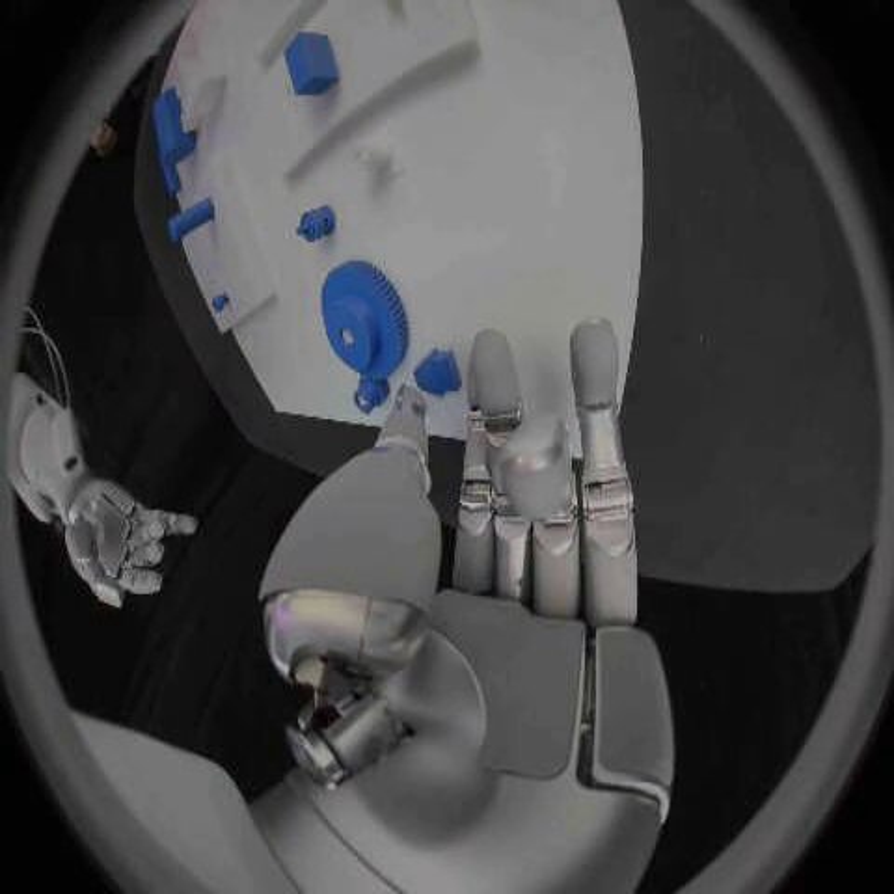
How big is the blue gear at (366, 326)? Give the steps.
Real size ~ 6.4 cm
Endpoints: (342, 265), (388, 380)
Size in pixels = sqrt((388 - 342)**2 + (380 - 265)**2) = 124 px
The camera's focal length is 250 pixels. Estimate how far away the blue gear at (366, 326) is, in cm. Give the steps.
Depth = focal length * real size / size in pixels = 250 * 6.4 / 124 = 12.9 cm
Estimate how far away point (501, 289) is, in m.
0.11
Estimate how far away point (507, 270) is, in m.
0.10
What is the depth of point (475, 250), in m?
0.10
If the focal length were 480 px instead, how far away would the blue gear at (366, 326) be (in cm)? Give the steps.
Depth = focal length * real size / size in pixels = 480 * 6.4 / 124 = 24.8 cm
